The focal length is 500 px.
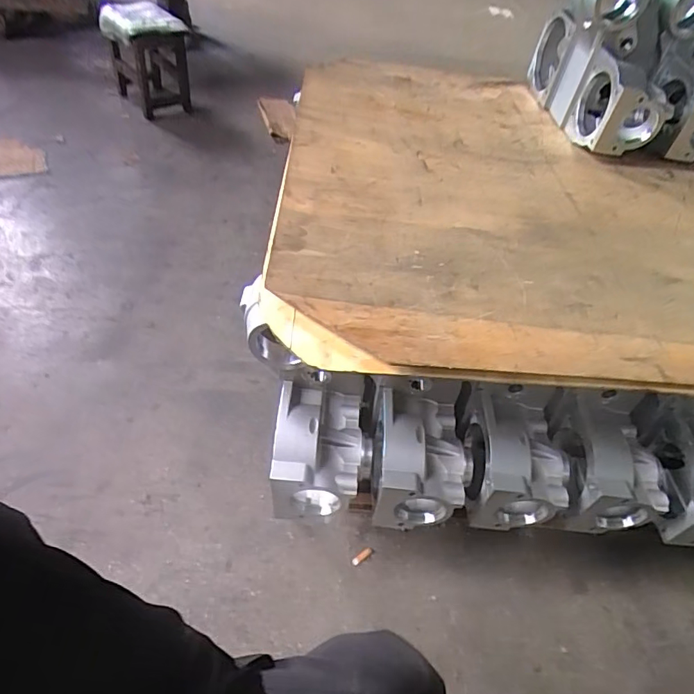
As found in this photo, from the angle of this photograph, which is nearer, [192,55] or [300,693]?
[300,693]

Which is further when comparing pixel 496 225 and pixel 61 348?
pixel 61 348

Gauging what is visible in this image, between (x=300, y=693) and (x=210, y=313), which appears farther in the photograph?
(x=210, y=313)

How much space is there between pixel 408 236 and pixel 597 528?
557 mm

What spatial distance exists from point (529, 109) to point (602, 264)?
491 millimetres

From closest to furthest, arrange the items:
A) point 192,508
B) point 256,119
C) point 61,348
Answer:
point 192,508 < point 61,348 < point 256,119

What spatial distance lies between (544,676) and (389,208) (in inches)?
32.11

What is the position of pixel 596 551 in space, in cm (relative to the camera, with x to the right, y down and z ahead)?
(48.5, 39.9, 96.7)

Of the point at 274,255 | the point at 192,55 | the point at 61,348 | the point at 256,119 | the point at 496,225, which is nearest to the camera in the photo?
the point at 274,255

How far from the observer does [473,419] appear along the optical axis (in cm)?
81.8

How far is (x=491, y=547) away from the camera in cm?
96.4

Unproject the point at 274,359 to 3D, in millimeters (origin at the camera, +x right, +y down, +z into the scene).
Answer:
(-114, 20, 780)

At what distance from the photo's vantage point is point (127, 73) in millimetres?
2211

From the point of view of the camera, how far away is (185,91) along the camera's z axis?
244.1cm

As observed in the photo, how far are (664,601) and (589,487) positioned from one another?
0.38 meters

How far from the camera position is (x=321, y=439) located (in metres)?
0.76

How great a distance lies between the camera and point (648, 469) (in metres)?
0.77

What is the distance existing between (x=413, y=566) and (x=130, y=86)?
2262 mm

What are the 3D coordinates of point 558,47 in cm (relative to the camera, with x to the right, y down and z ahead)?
(41.0, -57.9, 96.1)

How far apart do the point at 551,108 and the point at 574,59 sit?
10.2 cm

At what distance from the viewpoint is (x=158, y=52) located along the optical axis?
7.887ft

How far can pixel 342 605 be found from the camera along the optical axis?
86.4 centimetres

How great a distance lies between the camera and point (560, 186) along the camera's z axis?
0.90m
